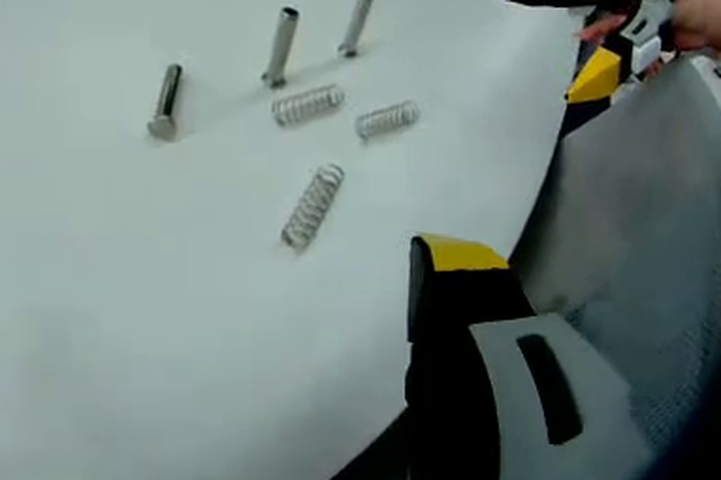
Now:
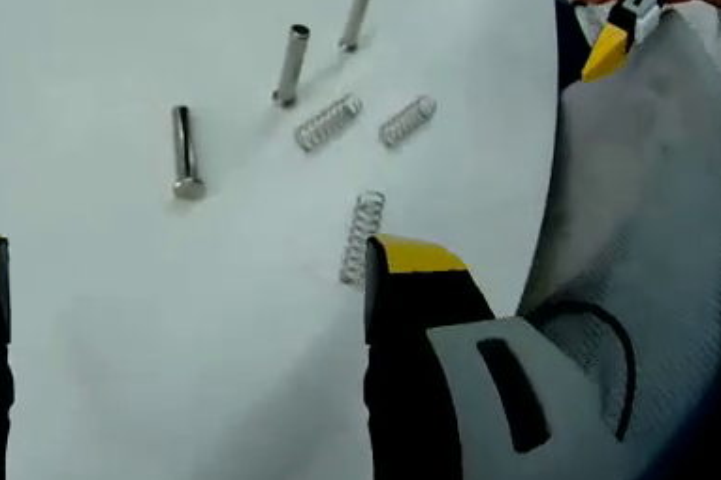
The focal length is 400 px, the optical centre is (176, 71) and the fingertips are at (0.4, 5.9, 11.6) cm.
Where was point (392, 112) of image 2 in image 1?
[373, 108]
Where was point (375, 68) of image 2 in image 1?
[368, 72]
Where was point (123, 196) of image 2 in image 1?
[104, 127]
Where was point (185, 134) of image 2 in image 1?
[173, 87]
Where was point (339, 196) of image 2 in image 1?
[301, 166]
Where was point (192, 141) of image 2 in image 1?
[177, 96]
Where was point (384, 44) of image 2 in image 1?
[386, 56]
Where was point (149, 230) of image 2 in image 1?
[118, 159]
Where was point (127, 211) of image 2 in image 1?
[104, 138]
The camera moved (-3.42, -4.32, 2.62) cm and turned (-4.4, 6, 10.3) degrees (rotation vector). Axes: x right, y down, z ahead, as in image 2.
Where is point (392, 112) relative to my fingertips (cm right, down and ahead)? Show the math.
In image 1: (373, 108)
Lens distortion: too large to triangulate
Depth by eye ≈ 24.9 cm
Right of the camera ≈ 15.1 cm
Down from the camera ≈ 2.8 cm
Offset = (right, down, depth) - fingertips = (15.1, 2.8, 24.9) - (0.4, 5.9, 11.6) = (14.7, -3.1, 13.3) cm
If I closed now, would that point be between the fingertips? no
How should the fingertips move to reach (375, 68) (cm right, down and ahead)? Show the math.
In image 1: (368, 72)
Lens distortion: large, but it mostly cancels out here
Corrected for the turn = (368, 72) rotated by (4.4, -6, -10.3) degrees = (314, 13)
Parallax in x = 314 - 375 = -61 px
Pixels from centre = 314 - 176 = 138 px
Depth = (focal length × move right - pixels from centre × move ahead) / parallax = (400 × (-3.42) - 138 × 2.62) / (-61) = (-1368 - 361.56) / (-61) = -1729.56 / (-61) = 28.4 cm
Right of the camera ≈ 15.5 cm
Down from the camera ≈ -0.2 cm
Offset = (right, down, depth) - fingertips = (15.5, -0.2, 28.4) - (0.4, 5.9, 11.6) = (15.1, -6.1, 16.8) cm
If I closed now, would that point be between the fingertips? no
